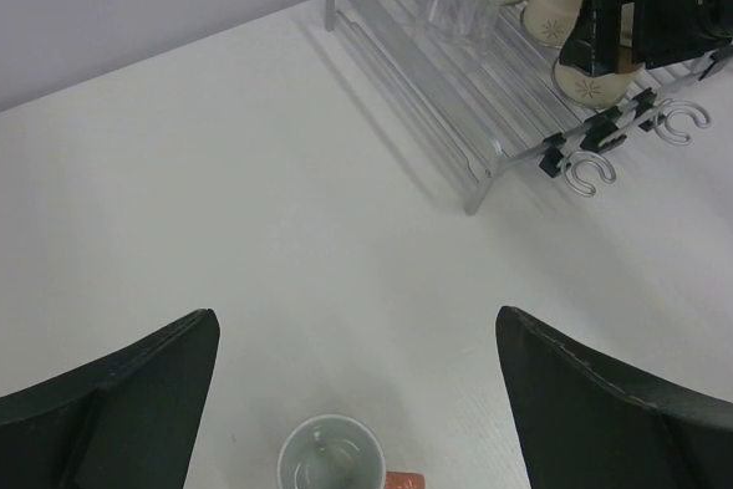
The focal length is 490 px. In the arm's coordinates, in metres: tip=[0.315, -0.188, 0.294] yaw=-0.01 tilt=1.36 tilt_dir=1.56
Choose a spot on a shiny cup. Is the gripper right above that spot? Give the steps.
Shiny cup: at (334, 475)
Going straight down, the gripper lands at: (347, 425)
Error right in the picture ≈ -0.008 m
Error up in the picture ≈ -0.025 m
Picture right, in the arm's axes = (cos(yaw), sin(yaw)) = (cos(-0.01), sin(-0.01)) = (1.000, -0.010)
Picture up, in the arm's axes = (-sin(yaw), cos(yaw)) = (0.010, 1.000)
Move = error right * picture right + error up * picture up = -0.008 * (1.000, -0.010) + (-0.025) * (0.010, 1.000) = (-0.008, -0.025) m
Target = tip + move = (0.315, -0.188) + (-0.008, -0.025) = (0.307, -0.213) m
Length of the move = sqrt((-0.008)^2 + (-0.025)^2) = 0.026 m
Lined up (within 0.02 m)? 0.026 >= 0.02, so no
